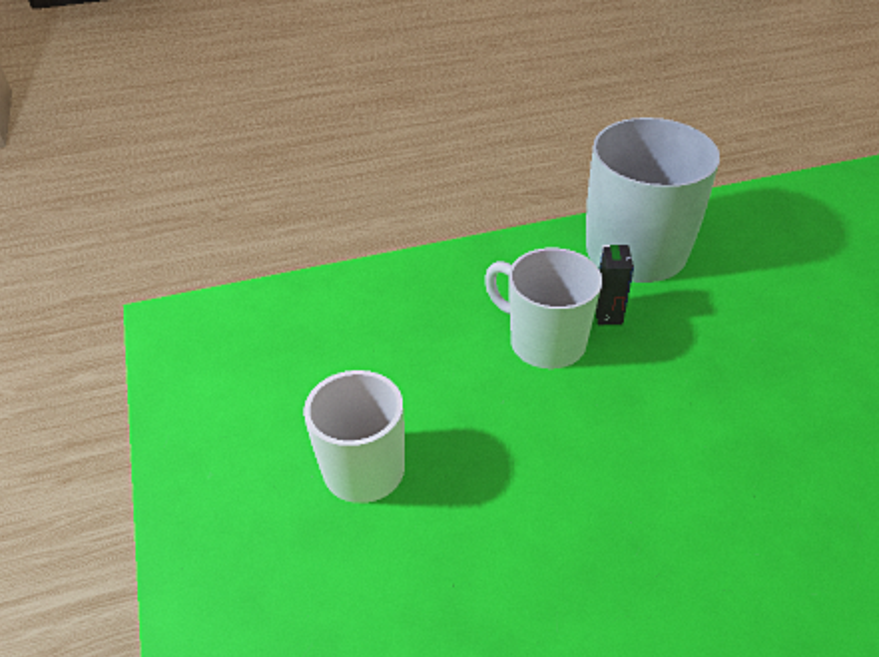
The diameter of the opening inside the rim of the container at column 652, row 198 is 11.3 centimeters.
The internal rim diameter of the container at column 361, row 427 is 6.4 centimeters.
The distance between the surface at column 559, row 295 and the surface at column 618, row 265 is 6.6 centimeters.
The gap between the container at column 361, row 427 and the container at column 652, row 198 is 29.1 centimeters.
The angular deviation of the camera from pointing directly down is 46°.
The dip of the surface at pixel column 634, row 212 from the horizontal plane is 89°.
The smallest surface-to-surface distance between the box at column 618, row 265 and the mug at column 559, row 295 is 1.3 centimeters.
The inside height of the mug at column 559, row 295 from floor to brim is 7.2 centimeters.
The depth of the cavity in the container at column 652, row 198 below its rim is 11.2 centimeters.
